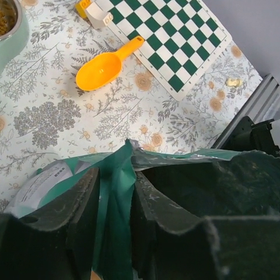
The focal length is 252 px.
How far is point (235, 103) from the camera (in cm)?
70.4
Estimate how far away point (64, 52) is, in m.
0.53
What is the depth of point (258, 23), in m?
0.72
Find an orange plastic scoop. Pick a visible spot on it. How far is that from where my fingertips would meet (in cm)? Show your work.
Where the fingertips would meet: at (114, 174), depth ≈ 14.9 cm
Orange plastic scoop: at (100, 70), depth ≈ 53.5 cm
Forward = object depth - fingertip depth = 53.5 - 14.9 = 38.6 cm
Right of the fingertips ≈ -3.6 cm
Down from the fingertips ≈ -17.2 cm
Straight-line distance = √(forward² + right² + down²) = √(38.6² + (-3.6)² + (-17.2)²) = 42.4 cm
